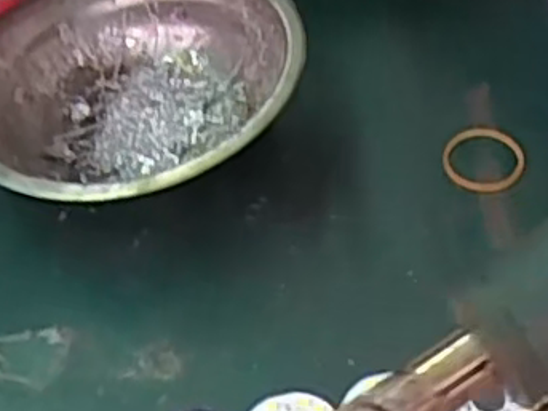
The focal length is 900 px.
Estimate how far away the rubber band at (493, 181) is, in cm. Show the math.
Endpoints: (441, 160), (526, 160)
Physical span ≈ 3.4 cm
Span in the image = 526 - 441 = 85 px
Depth = focal length × physical span / span in the image = 900 × 3.4 / 85 = 36.0 cm
